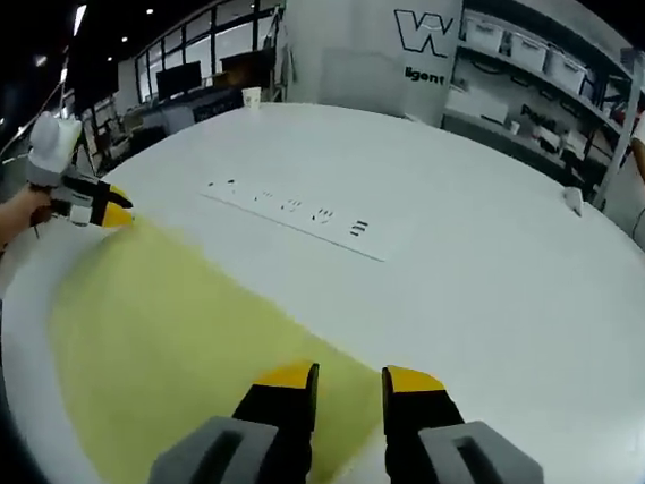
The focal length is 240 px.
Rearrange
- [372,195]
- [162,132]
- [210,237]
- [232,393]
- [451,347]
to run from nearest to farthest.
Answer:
[232,393] < [451,347] < [210,237] < [372,195] < [162,132]

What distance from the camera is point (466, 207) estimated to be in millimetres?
286

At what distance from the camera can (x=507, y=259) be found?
0.705 feet

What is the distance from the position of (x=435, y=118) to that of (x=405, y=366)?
2296 millimetres

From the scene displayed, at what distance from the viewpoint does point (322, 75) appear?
106.8 cm

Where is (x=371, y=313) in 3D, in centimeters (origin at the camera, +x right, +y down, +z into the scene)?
(3.7, 5.5, 17.5)

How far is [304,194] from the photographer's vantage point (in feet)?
0.977

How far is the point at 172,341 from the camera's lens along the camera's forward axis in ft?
0.468

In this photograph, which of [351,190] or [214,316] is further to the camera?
[351,190]

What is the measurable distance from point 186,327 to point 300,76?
249.4 cm

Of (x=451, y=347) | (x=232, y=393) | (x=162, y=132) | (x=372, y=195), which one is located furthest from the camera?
(x=162, y=132)

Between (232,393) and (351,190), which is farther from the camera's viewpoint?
(351,190)

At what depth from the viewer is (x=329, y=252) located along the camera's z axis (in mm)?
223

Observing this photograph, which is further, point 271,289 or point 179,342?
point 271,289

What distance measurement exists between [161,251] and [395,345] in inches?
9.77

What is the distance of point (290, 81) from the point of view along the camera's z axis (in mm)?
1976

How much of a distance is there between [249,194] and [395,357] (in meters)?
0.256

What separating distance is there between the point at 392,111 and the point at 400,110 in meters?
0.044

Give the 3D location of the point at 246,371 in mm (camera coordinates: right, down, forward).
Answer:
(-52, 85, 137)

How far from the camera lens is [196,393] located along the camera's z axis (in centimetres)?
11.6

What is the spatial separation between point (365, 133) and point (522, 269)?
43.3 cm

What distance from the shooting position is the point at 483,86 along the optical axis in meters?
1.432

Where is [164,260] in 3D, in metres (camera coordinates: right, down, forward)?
(-0.165, 0.016, 0.208)
